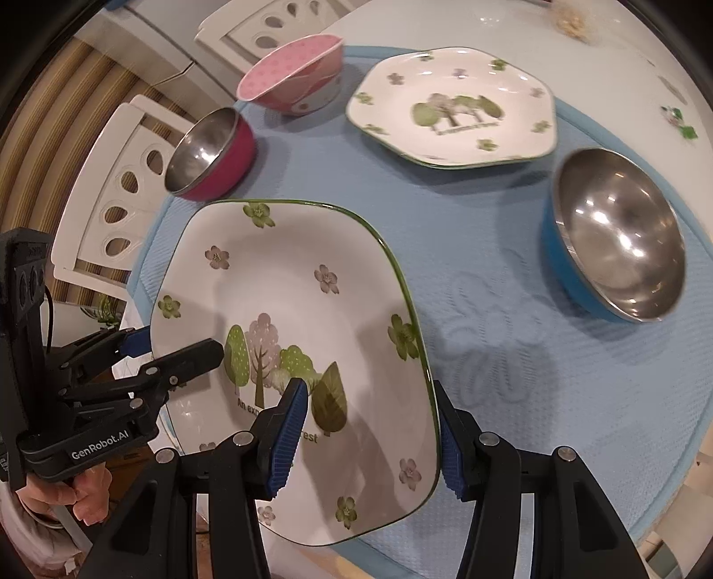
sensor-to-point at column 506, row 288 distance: 17.3 centimeters
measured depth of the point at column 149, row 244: 31.6 centimeters
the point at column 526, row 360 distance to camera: 16.2 centimeters
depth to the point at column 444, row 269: 18.8 centimeters
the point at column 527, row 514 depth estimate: 13.5 centimeters
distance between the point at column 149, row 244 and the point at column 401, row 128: 37.4 centimeters
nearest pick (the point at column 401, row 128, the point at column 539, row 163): the point at column 539, row 163
